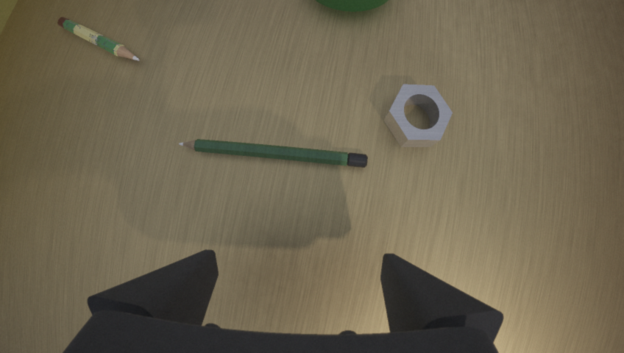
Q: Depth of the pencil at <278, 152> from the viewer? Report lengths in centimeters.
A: 17.3 cm
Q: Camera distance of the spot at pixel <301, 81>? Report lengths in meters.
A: 0.186 m
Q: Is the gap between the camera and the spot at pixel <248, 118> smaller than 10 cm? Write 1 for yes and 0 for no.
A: 0
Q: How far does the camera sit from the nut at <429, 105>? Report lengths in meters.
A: 0.172 m
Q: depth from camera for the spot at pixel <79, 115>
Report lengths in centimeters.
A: 19.1 cm
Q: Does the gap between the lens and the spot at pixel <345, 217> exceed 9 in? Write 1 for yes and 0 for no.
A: 0
